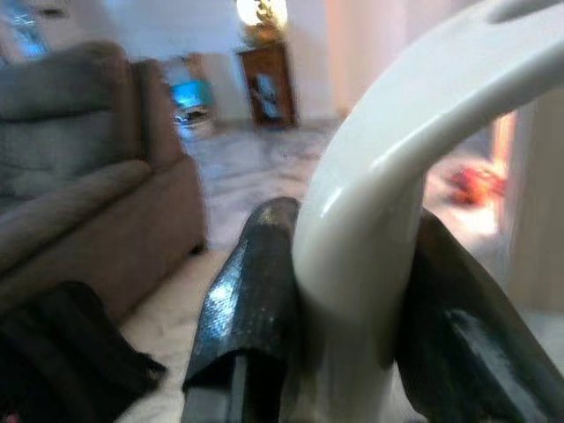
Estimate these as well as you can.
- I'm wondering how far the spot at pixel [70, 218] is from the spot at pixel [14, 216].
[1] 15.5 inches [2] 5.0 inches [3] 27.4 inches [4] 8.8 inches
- 2
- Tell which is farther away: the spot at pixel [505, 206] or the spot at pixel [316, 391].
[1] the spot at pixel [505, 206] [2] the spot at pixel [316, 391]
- 1
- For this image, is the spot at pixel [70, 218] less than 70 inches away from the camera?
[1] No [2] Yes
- 2
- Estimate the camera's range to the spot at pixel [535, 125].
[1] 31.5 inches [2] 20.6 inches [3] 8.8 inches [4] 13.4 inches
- 1
